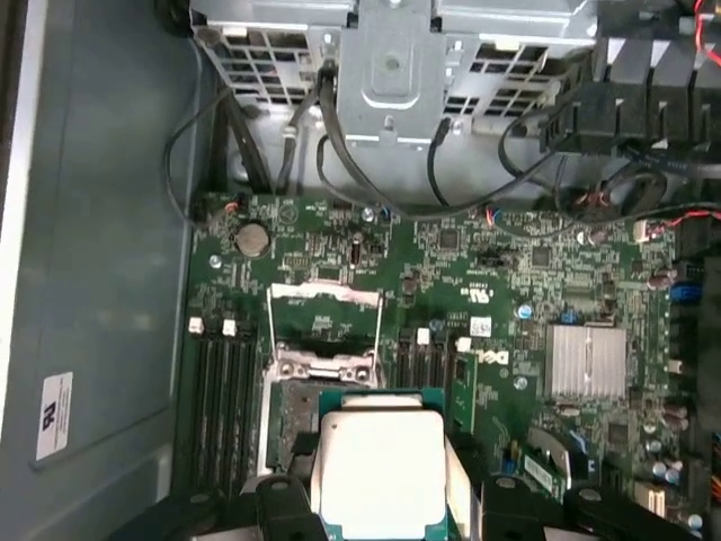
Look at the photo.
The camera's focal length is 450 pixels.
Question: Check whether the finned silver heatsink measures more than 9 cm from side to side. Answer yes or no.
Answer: No

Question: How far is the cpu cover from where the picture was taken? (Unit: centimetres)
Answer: 27.9 cm

